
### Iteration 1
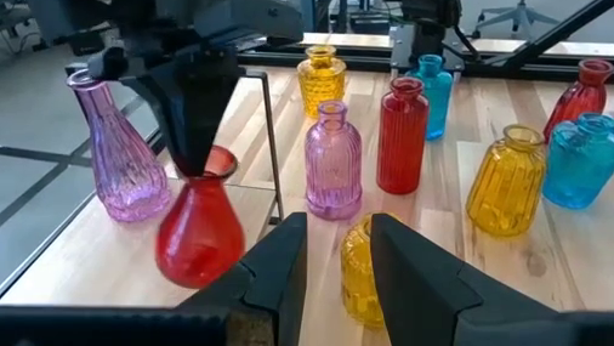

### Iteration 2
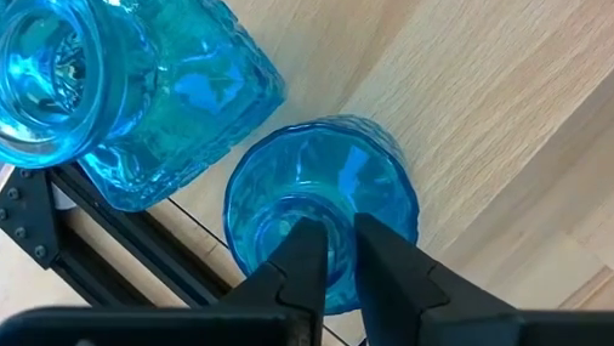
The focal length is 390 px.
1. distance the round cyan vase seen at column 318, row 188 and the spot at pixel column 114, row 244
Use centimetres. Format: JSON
{"value_cm": 22.5}
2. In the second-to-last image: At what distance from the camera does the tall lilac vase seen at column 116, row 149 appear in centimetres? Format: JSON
{"value_cm": 35.8}
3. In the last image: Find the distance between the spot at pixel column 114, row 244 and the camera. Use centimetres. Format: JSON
{"value_cm": 27.9}
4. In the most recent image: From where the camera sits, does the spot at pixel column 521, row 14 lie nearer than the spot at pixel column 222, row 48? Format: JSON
{"value": false}
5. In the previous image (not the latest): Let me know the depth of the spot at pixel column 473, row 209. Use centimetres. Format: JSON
{"value_cm": 41.9}
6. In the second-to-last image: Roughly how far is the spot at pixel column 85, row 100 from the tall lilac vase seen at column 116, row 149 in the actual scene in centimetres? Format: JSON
{"value_cm": 5.2}
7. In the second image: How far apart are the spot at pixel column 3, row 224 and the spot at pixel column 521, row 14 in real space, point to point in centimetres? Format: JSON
{"value_cm": 34.7}
